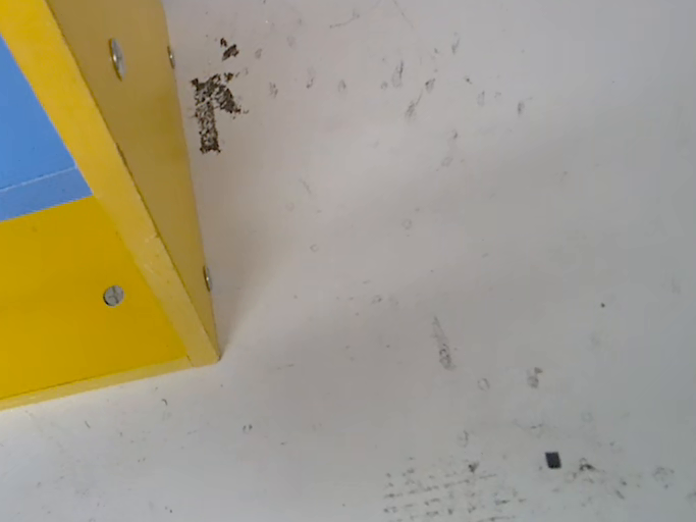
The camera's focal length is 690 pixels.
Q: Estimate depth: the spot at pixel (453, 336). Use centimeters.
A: That's 30.2 cm.
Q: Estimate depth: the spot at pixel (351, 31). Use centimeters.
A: That's 37.4 cm.
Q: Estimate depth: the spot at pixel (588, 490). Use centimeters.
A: That's 27.6 cm.
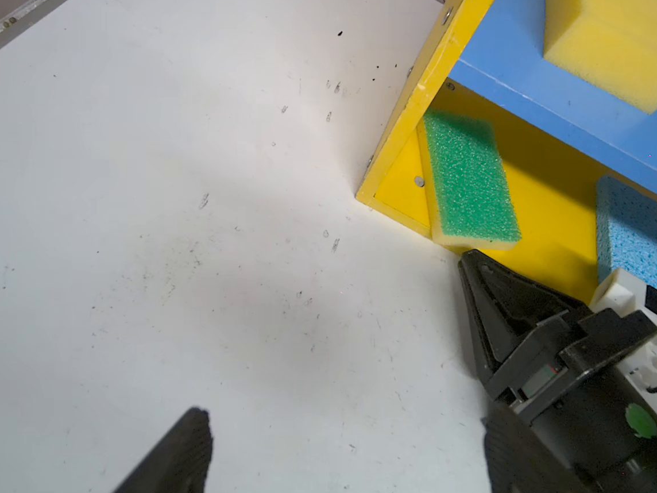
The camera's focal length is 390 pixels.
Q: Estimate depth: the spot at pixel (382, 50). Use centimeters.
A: That's 39.5 cm.
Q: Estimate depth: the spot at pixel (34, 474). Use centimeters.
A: That's 20.5 cm.
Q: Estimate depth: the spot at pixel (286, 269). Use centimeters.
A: That's 27.5 cm.
